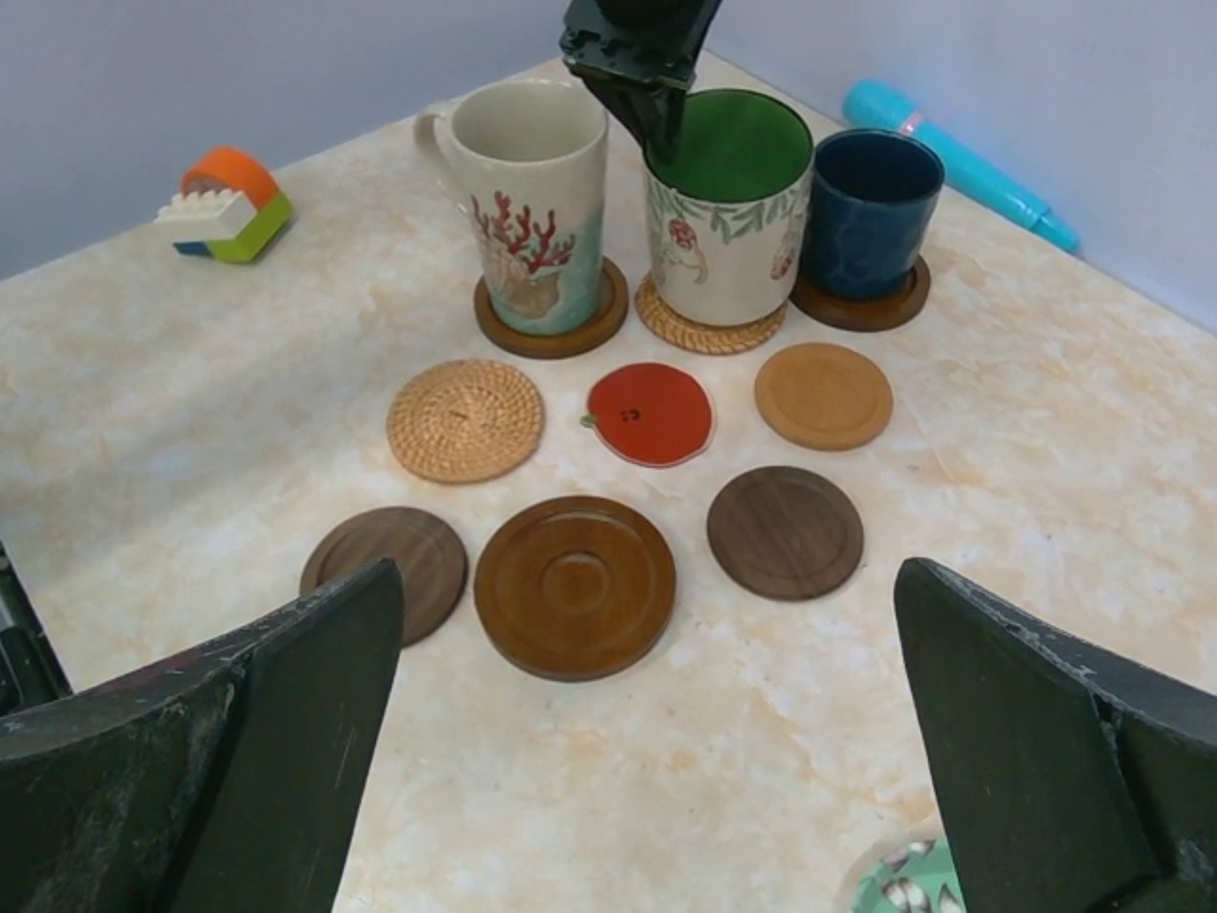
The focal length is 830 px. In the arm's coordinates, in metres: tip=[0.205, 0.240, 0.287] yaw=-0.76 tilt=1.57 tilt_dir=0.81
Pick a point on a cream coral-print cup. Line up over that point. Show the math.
Cream coral-print cup: pixel (531, 181)
Where the gripper would land: (637, 911)
Error right in the image ≈ -0.068 m
Error up in the image ≈ 0.331 m
Image right, in the arm's axes = (cos(yaw), sin(yaw)) = (cos(-0.76), sin(-0.76)) = (0.725, -0.689)
Image up, in the arm's axes = (-sin(yaw), cos(yaw)) = (0.689, 0.725)
Move = error right × image right + error up × image up = -0.068 × (0.725, -0.689) + 0.331 × (0.689, 0.725) = (0.179, 0.287) m
Goal = tip + move = (0.205, 0.240) + (0.179, 0.287) = (0.384, 0.527) m
Distance to move = √(0.179² + 0.287²) = 0.338 m
Lined up to begin with (within 0.02 m)? 0.338 ≥ 0.02, so no
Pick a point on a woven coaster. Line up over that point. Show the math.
Woven coaster: pixel (702, 335)
Where the gripper would land: (637, 911)
Error right in the image ≈ 0.036 m
Error up in the image ≈ 0.351 m
Image right, in the arm's axes = (cos(yaw), sin(yaw)) = (cos(-0.76), sin(-0.76)) = (0.725, -0.689)
Image up, in the arm's axes = (-sin(yaw), cos(yaw)) = (0.689, 0.725)
Move = error right × image right + error up × image up = 0.036 × (0.725, -0.689) + 0.351 × (0.689, 0.725) = (0.268, 0.230) m
Goal = tip + move = (0.205, 0.240) + (0.268, 0.230) = (0.473, 0.470) m
Distance to move = √(0.268² + 0.230²) = 0.353 m
Lined up to begin with (within 0.02 m)? 0.353 ≥ 0.02, so no
